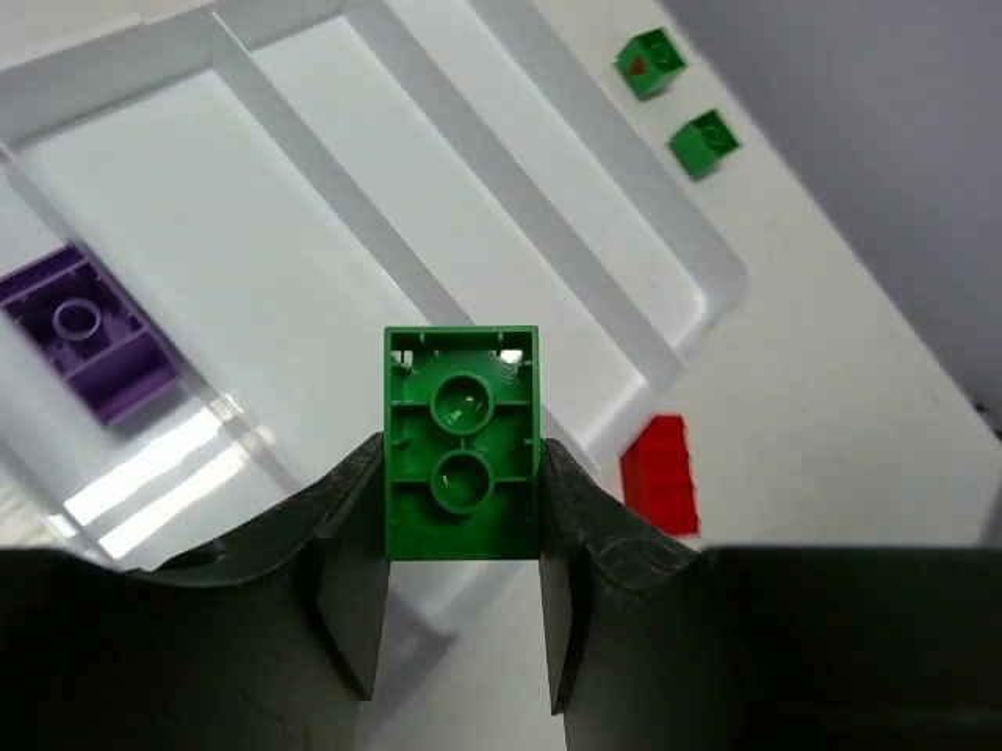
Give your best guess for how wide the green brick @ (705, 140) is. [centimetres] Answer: about 4.0 cm
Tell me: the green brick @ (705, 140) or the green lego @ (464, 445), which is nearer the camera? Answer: the green lego
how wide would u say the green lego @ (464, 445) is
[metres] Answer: about 0.034 m
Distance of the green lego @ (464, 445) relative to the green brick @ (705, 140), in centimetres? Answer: about 34.2 cm
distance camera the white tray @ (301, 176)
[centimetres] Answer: about 29.0 cm
